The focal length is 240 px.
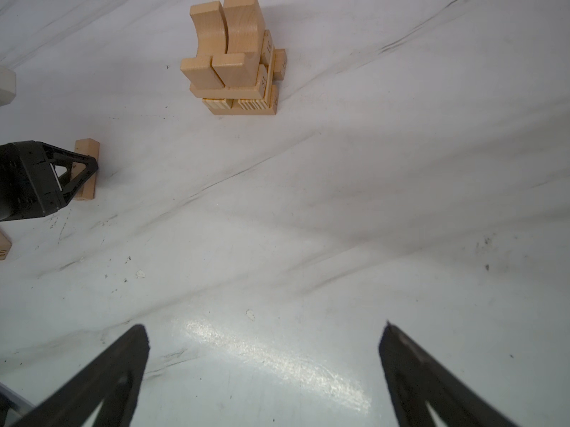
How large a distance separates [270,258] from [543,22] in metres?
0.296

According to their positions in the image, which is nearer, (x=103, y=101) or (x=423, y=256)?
(x=423, y=256)

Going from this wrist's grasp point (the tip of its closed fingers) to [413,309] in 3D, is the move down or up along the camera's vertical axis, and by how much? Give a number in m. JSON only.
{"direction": "down", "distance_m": 0.027}

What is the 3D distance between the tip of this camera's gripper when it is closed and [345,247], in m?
0.144

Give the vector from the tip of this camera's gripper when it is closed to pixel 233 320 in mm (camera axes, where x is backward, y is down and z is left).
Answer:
(-142, 53, 42)

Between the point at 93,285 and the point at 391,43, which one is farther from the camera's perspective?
the point at 93,285

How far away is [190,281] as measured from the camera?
0.826 ft

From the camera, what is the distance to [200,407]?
23.6 cm

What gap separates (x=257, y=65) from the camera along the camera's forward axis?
20.9 cm

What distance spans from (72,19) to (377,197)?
0.519 metres

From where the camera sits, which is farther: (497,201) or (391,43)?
(391,43)

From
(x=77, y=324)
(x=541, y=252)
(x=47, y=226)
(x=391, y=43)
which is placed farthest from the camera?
(x=47, y=226)

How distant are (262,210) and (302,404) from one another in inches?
6.50

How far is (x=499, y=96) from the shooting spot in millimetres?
213

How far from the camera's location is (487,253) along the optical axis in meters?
0.204

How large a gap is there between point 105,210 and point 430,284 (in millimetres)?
360

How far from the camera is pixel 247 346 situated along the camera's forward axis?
9.17 inches

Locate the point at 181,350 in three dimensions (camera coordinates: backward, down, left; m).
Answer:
(-0.246, 0.133, 0.109)

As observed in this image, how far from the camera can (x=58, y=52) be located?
0.338 m

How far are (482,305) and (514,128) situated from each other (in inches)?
5.29

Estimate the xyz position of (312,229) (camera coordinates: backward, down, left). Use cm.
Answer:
(-23.2, 1.3, -2.4)

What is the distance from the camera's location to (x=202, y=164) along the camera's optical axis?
26.4 centimetres

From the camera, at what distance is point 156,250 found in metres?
0.264

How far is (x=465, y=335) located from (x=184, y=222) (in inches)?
10.57

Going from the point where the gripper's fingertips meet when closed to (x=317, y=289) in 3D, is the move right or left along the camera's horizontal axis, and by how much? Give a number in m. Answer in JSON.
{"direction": "right", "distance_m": 0.039}

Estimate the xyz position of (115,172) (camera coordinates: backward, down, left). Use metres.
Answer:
(-0.289, -0.050, 0.219)

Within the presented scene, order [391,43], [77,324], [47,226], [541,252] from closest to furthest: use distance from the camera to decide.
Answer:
1. [541,252]
2. [391,43]
3. [77,324]
4. [47,226]
